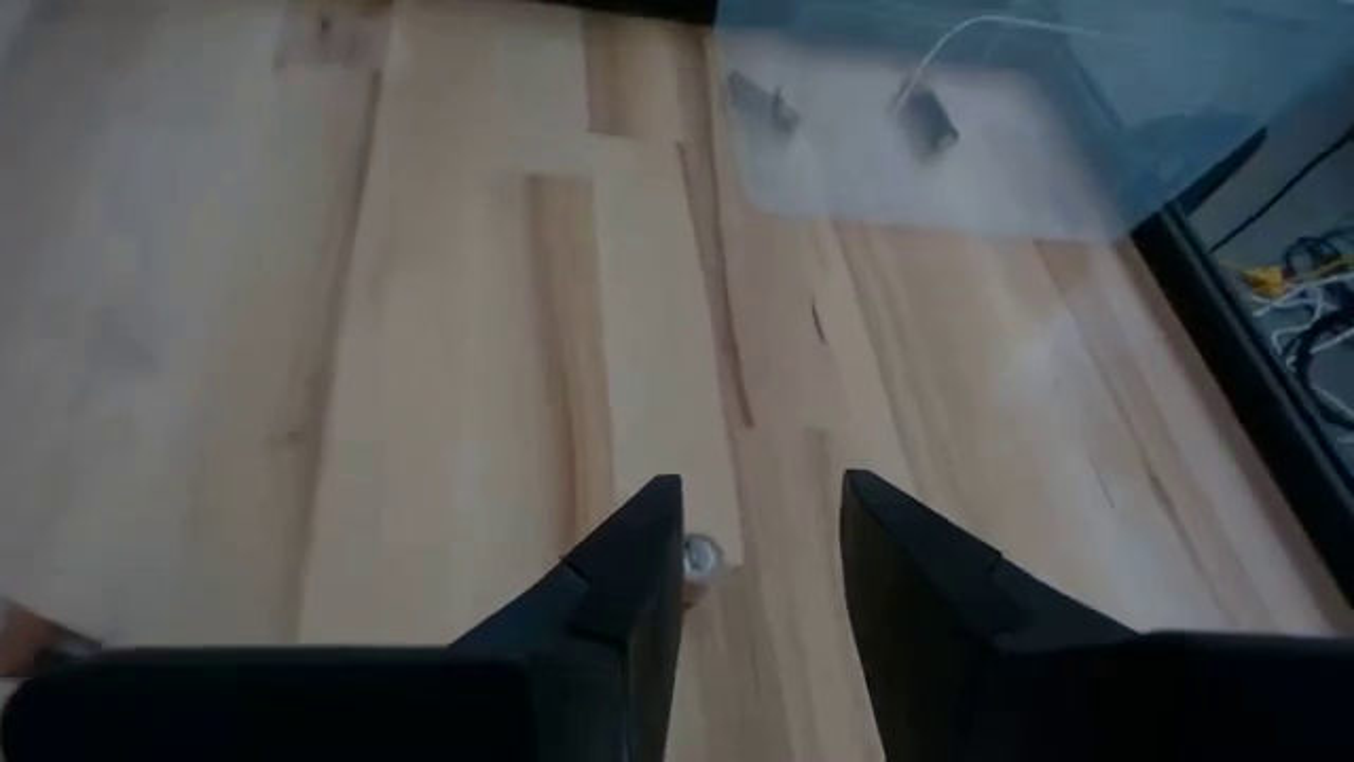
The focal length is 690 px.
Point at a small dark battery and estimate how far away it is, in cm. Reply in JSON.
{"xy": [923, 117], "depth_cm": 30.6}
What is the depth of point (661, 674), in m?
0.081
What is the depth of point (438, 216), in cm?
27.6
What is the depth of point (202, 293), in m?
0.236
